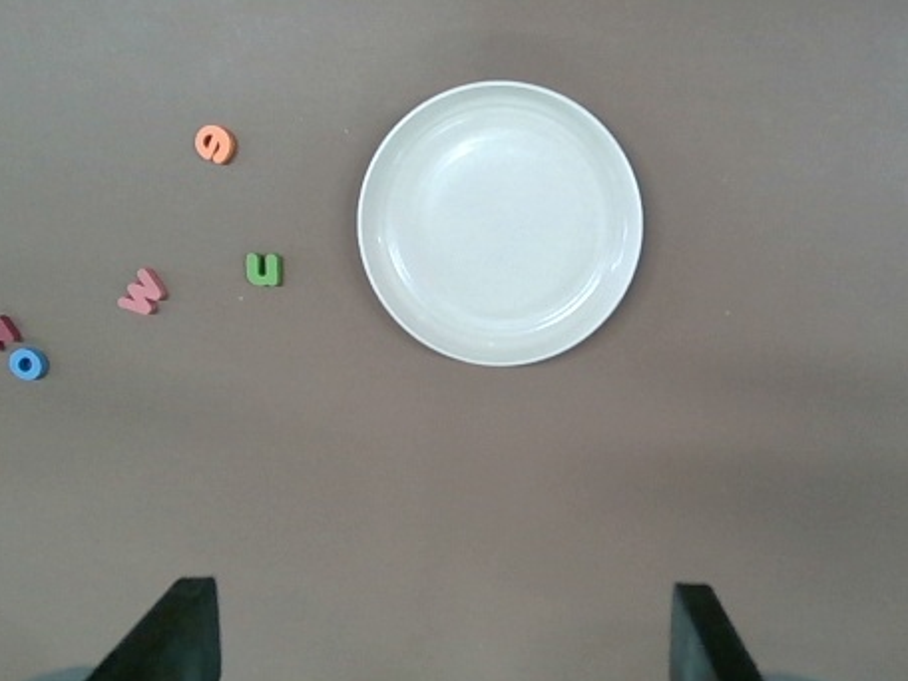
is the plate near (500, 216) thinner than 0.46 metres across Yes
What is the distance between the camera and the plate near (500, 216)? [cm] 55.5 centimetres
